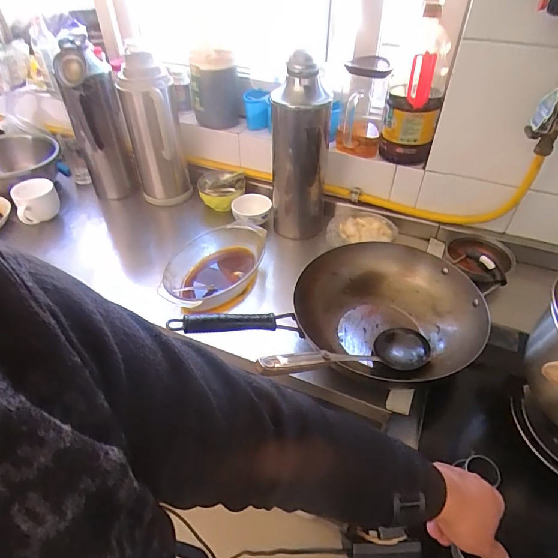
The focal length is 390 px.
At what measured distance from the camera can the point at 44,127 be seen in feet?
3.917

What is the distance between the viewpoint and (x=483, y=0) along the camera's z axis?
0.679 meters

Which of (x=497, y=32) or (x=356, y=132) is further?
(x=356, y=132)

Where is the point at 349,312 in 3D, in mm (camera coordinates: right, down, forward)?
(138, 67, 768)

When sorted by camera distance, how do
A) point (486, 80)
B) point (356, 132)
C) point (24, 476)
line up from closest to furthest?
point (24, 476) → point (486, 80) → point (356, 132)

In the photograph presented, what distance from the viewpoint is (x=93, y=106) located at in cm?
88.9

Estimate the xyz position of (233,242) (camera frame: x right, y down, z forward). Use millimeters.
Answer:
(-105, -84, 895)

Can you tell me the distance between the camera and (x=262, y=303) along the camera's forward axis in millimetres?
819

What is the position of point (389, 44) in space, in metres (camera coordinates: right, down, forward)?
(0.372, -0.787, 1.314)

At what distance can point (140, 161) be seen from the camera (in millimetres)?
981

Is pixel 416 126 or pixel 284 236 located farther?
pixel 284 236

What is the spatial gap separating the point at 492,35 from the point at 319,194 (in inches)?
18.65

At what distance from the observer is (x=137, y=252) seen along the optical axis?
3.536ft

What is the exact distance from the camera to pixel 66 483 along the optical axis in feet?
0.568

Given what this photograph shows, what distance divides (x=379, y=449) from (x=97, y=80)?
95.8 centimetres

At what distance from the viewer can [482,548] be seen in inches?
15.98

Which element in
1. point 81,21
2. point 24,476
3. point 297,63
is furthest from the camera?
point 81,21

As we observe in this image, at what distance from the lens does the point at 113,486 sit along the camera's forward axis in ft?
0.622

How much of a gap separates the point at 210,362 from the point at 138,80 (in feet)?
2.574

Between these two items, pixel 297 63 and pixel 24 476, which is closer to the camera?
pixel 24 476

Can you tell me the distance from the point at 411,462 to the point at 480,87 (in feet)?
2.524

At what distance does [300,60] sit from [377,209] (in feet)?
1.331

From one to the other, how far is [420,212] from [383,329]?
0.344m
